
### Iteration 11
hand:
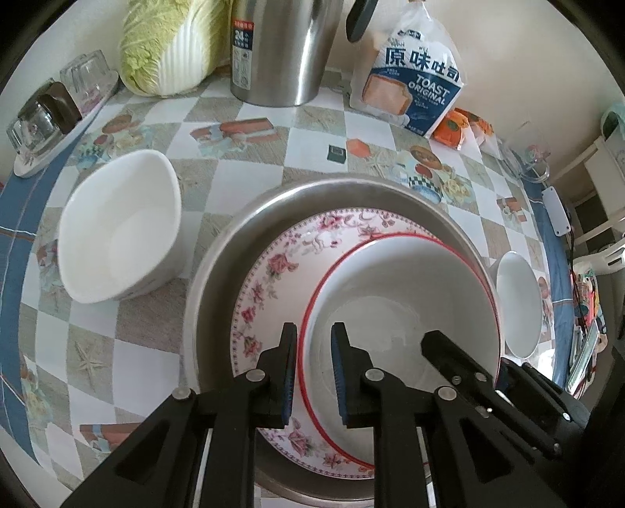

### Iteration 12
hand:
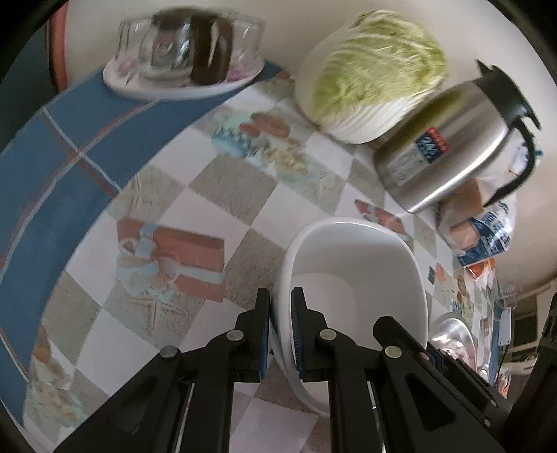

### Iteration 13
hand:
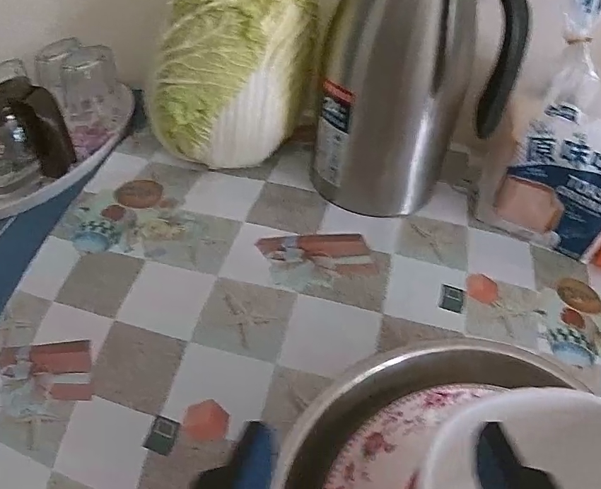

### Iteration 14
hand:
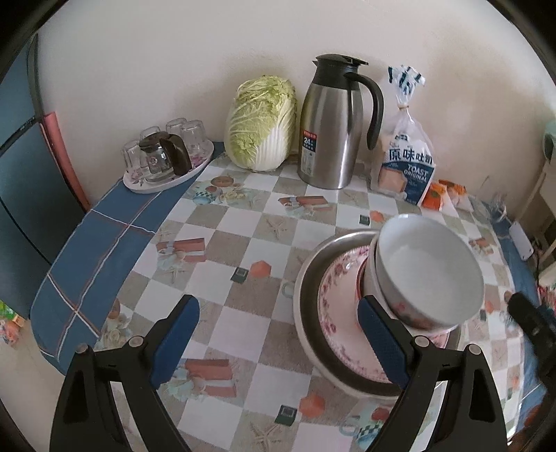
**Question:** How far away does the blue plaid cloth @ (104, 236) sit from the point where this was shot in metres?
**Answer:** 0.351 m.

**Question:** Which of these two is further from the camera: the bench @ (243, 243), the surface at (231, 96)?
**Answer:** The surface at (231, 96).

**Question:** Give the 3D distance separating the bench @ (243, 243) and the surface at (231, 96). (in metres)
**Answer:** 0.415 m.

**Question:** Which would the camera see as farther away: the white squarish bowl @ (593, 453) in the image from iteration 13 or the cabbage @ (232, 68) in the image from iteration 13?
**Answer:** The cabbage.

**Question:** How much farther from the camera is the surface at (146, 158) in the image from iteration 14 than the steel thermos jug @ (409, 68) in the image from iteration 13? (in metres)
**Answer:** 0.106 m.

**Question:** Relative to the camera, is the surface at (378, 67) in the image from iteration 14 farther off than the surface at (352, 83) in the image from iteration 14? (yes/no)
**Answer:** Yes.

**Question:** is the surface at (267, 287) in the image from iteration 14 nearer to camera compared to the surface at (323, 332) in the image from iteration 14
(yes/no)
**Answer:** No.

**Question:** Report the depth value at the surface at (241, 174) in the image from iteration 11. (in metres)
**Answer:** 0.211 m.

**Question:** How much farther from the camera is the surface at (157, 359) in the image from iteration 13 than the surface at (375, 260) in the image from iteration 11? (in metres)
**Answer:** 0.168 m.

